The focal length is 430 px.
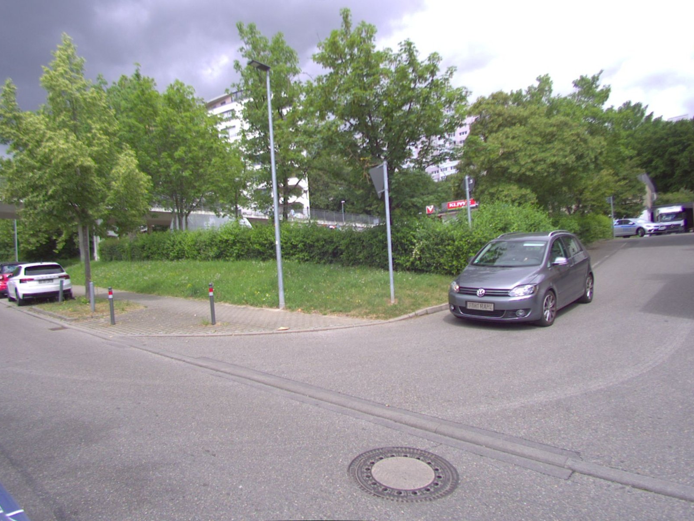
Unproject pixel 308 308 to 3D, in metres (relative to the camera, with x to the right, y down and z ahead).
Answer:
(-0.94, 1.12, 10.42)

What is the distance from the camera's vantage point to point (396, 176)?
12.0 meters

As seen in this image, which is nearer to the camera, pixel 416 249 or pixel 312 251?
pixel 416 249

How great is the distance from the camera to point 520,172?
1610 cm

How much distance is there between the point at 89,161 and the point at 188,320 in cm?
552

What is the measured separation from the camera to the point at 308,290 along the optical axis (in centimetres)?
1180

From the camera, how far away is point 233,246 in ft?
61.0

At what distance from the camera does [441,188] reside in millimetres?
12804

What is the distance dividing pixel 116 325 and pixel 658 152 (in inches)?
3699

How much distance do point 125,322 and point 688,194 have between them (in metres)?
87.9

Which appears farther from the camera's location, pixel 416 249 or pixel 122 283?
pixel 122 283

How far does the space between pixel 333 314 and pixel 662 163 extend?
90332mm

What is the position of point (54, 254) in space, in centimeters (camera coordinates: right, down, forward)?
(-2847, -53, 4059)

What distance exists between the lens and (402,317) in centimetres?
893

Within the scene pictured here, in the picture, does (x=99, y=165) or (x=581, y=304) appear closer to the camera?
(x=581, y=304)

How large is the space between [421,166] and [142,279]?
12.8m

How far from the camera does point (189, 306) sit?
12611mm

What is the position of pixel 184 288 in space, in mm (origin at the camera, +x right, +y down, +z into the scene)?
(-5944, 990, 15476)

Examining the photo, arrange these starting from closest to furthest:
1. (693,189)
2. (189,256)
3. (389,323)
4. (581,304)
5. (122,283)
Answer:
(389,323)
(581,304)
(122,283)
(189,256)
(693,189)

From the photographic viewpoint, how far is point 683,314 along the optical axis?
7.96 m

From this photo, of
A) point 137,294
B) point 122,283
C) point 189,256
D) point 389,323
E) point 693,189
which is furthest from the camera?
point 693,189

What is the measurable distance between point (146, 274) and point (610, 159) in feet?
71.6

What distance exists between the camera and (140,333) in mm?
8817
